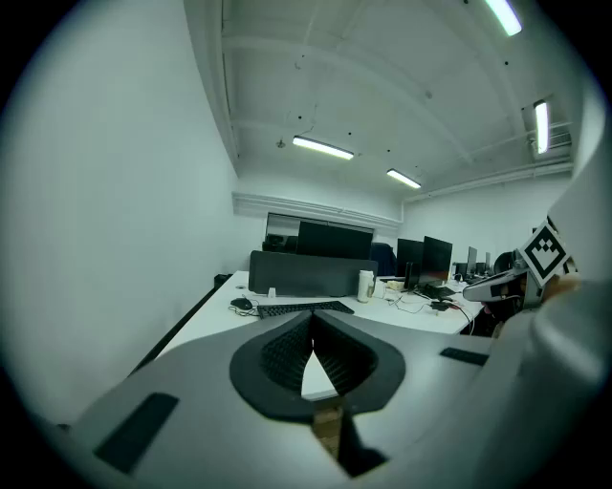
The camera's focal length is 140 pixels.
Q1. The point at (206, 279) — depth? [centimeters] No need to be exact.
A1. approximately 189 centimeters

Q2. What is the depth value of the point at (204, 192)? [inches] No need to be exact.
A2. approximately 63 inches

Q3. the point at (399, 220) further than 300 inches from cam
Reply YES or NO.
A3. NO

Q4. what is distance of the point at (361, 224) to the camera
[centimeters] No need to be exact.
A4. approximately 423 centimeters

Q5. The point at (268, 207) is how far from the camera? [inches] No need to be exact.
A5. approximately 135 inches

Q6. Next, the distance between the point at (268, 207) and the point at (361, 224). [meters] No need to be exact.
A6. approximately 2.75 meters

